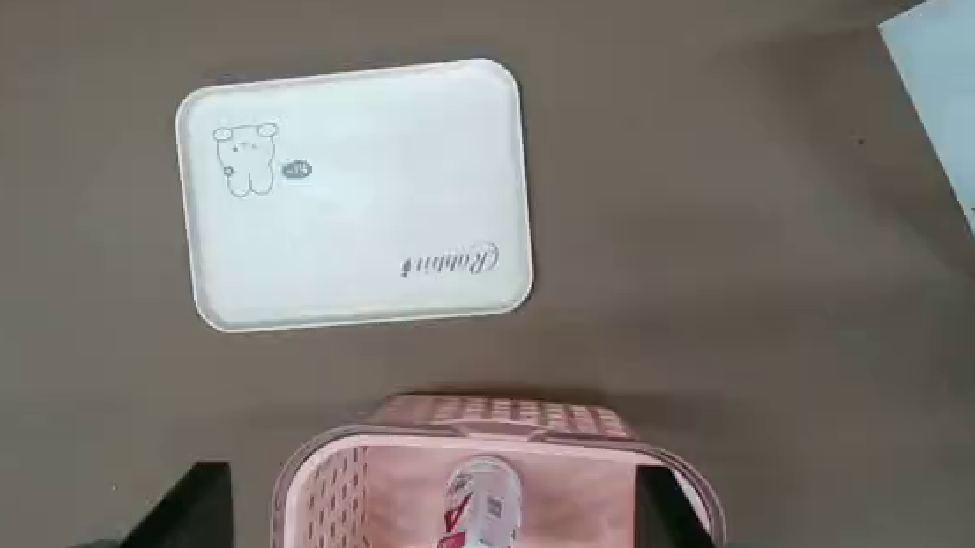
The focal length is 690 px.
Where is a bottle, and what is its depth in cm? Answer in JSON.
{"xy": [483, 488], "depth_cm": 54.2}
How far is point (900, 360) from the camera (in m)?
0.590
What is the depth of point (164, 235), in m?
0.630
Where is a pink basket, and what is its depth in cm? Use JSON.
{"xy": [358, 497], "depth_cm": 59.7}
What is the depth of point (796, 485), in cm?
60.4
